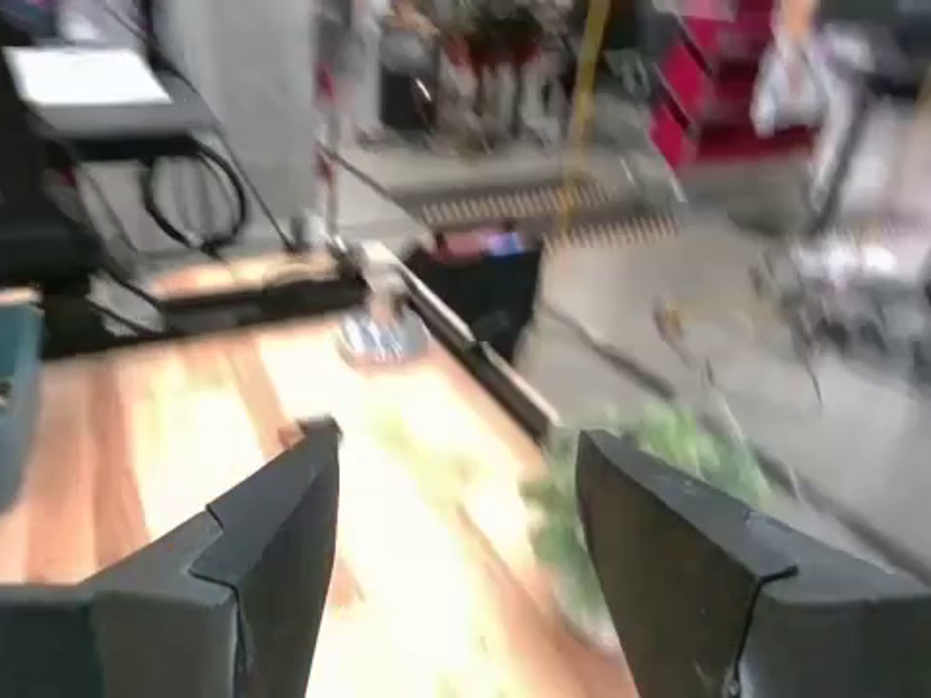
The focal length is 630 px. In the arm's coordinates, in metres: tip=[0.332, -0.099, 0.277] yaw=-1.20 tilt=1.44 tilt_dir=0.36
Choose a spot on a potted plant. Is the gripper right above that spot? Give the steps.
Potted plant: at (668, 435)
Spot straight below the gripper: below the image
Offset right in the image ≈ 0.148 m
Offset up in the image ≈ 0.198 m
Image right, in the arm's axes = (cos(yaw), sin(yaw)) = (cos(-1.20), sin(-1.20)) = (0.362, -0.932)
Image up, in the arm's axes = (-sin(yaw), cos(yaw)) = (0.932, 0.362)
Move = offset right × image right + offset up × image up = 0.148 × (0.362, -0.932) + 0.198 × (0.932, 0.362) = (0.238, -0.066) m
Target = tip + move = (0.332, -0.099) + (0.238, -0.066) = (0.570, -0.165) m
Distance to move = √(0.238² + (-0.066)²) = 0.247 m
Lined up (within 0.02 m)? 0.247 ≥ 0.02, so no
